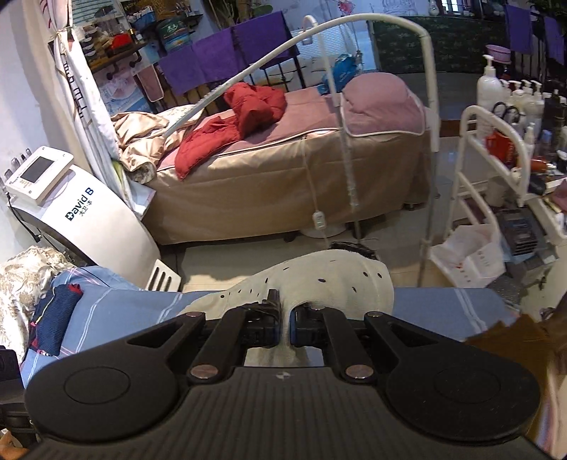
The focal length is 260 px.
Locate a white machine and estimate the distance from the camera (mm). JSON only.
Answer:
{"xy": [82, 212], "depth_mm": 858}

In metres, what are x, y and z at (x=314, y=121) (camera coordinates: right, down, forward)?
(0.115, -0.419, 0.930)

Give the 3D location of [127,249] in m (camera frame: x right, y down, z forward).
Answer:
(-0.707, 0.078, 1.037)

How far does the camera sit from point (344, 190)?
3.288 ft

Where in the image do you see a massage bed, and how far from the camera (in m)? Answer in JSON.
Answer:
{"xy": [283, 176], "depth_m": 0.991}

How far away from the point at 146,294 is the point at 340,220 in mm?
837

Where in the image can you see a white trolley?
(522,154)

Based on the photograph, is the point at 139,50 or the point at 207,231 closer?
the point at 207,231

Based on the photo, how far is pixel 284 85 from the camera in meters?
1.63

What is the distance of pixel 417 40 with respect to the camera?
1.97 m

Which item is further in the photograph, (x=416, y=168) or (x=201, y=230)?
(x=201, y=230)

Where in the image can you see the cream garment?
[337,279]

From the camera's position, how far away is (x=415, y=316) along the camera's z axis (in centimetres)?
34.5

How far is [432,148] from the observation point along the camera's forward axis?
404mm

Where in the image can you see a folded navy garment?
(57, 314)

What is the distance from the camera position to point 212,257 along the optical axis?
148.0 cm

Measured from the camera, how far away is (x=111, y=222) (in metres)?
0.98

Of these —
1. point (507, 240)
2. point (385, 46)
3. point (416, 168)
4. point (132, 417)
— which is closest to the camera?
point (132, 417)

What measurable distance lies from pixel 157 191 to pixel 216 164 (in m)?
0.37

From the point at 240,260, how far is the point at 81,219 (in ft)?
2.75

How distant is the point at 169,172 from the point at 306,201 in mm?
617

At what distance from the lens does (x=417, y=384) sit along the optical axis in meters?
0.05
